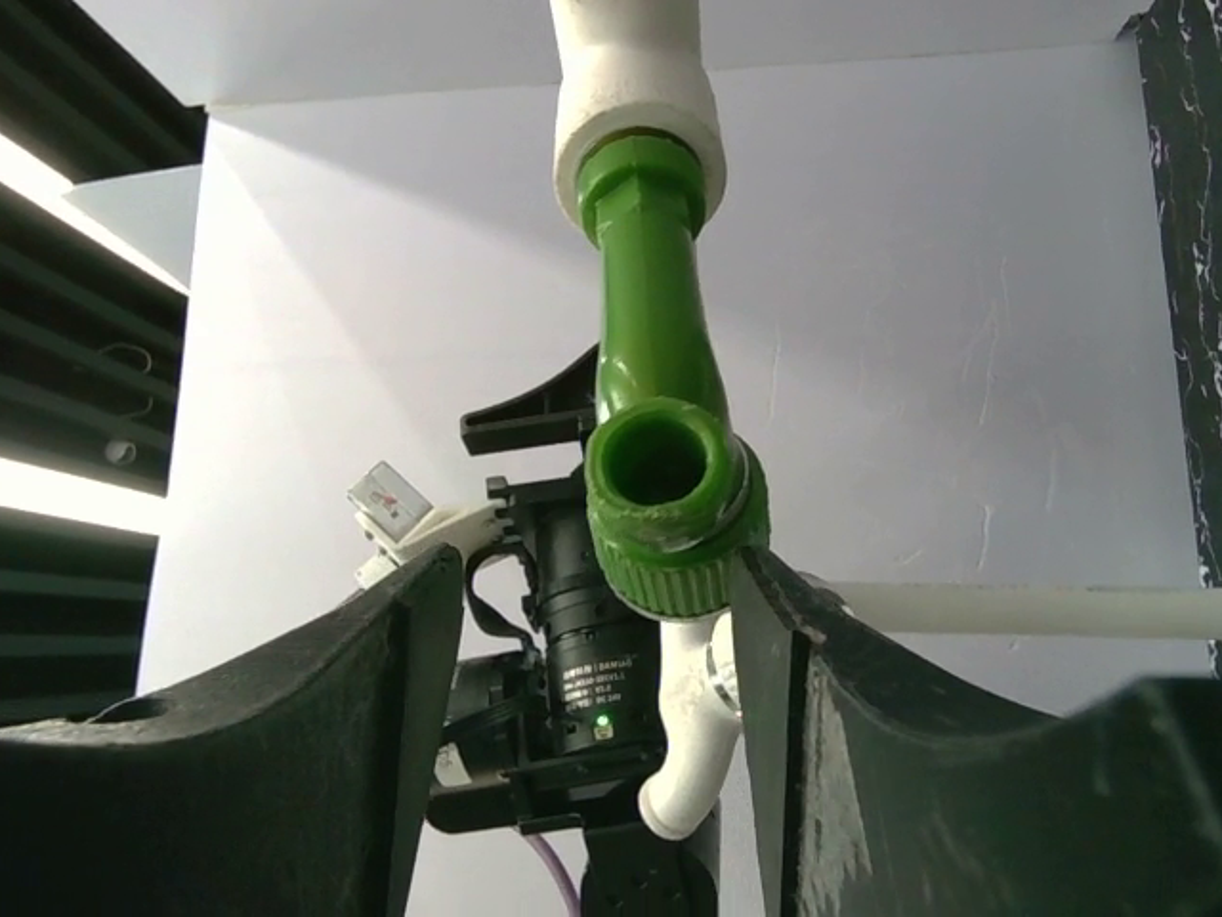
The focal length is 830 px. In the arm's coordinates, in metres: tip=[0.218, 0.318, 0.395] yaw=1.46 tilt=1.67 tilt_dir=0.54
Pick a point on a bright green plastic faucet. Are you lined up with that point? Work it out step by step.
Bright green plastic faucet: at (655, 469)
Going straight down, the gripper lands: right of the image
Error right in the image ≈ -0.009 m
Error up in the image ≈ -0.017 m
Image right, in the arm's axes = (cos(yaw), sin(yaw)) = (cos(1.46), sin(1.46)) = (0.111, 0.994)
Image up, in the arm's axes = (-sin(yaw), cos(yaw)) = (-0.994, 0.111)
Move = error right * image right + error up * image up = -0.009 * (0.111, 0.994) + (-0.017) * (-0.994, 0.111) = (0.016, -0.011) m
Target = tip + move = (0.218, 0.318) + (0.016, -0.011) = (0.234, 0.307) m
Length of the move = sqrt(0.016^2 + (-0.011)^2) = 0.019 m
Lined up (within 0.02 m)? 0.019 < 0.02, so yes
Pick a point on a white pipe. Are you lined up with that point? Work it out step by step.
White pipe: at (678, 793)
Going straight down, the gripper lands: right of the image
Error right in the image ≈ 0.120 m, after correcting for the viewing angle (in raw pixels, the point is left of the landing spot)
Error up in the image ≈ 0.081 m
Image right, in the arm's axes = (cos(yaw), sin(yaw)) = (cos(1.46), sin(1.46)) = (0.111, 0.994)
Image up, in the arm's axes = (-sin(yaw), cos(yaw)) = (-0.994, 0.111)
Move = error right * image right + error up * image up = 0.120 * (0.111, 0.994) + 0.081 * (-0.994, 0.111) = (-0.067, 0.128) m
Target = tip + move = (0.218, 0.318) + (-0.067, 0.128) = (0.151, 0.446) m
Length of the move = sqrt((-0.067)^2 + 0.128^2) = 0.144 m
Lined up (within 0.02 m)? 0.144 >= 0.02, so no
